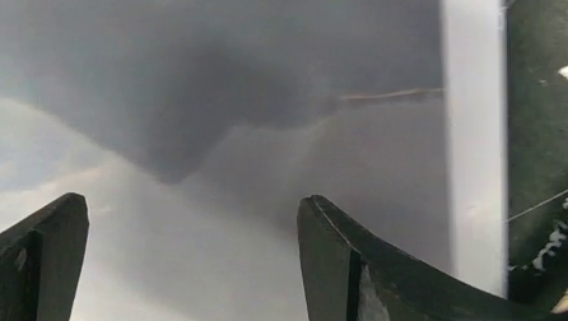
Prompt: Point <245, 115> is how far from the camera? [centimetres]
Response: 16.1 centimetres

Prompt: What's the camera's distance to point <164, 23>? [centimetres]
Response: 15.9 centimetres

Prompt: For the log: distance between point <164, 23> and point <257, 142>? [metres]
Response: 0.044 metres

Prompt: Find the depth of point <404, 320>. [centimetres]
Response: 7.3 centimetres

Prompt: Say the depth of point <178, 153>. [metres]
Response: 0.172 metres

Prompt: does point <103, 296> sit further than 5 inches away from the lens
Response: Yes

